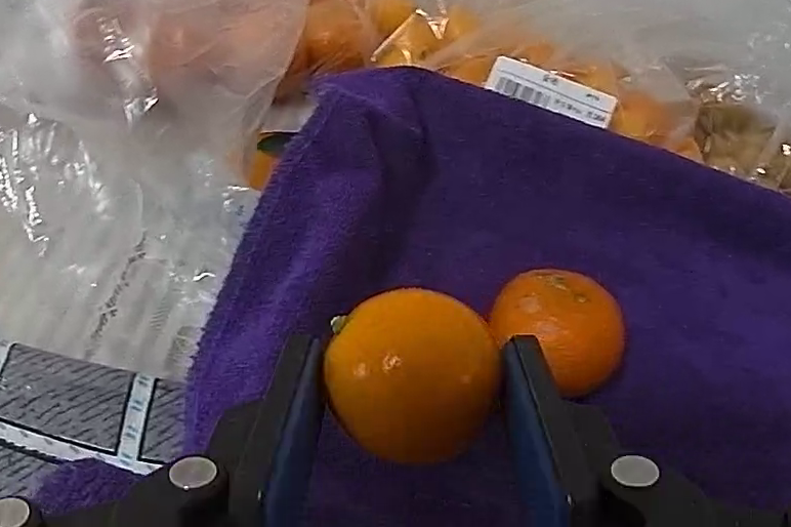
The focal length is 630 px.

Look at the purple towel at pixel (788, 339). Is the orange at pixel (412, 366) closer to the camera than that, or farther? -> closer
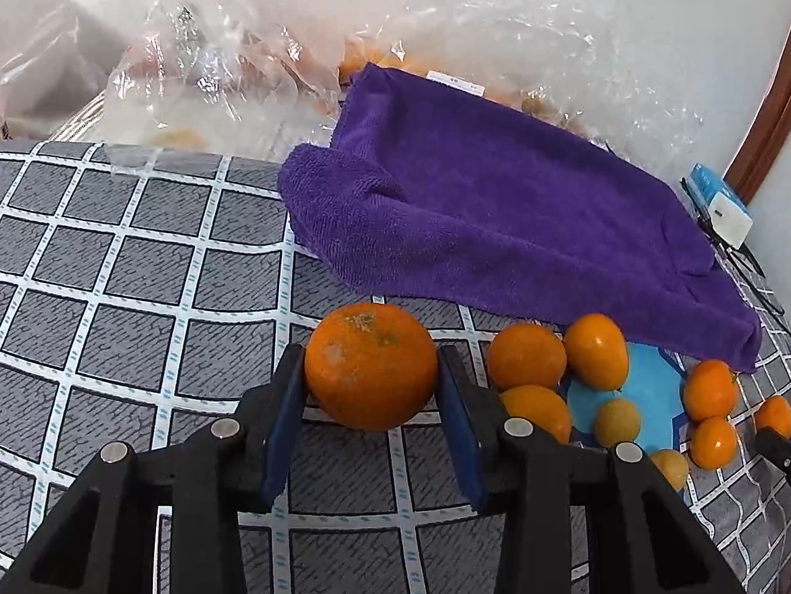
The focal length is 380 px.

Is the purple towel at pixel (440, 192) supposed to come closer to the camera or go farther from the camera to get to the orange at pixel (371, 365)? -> closer
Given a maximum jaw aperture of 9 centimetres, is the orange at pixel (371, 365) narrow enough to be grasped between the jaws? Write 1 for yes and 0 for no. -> 1
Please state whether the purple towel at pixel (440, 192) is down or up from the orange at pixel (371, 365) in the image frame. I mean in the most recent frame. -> up
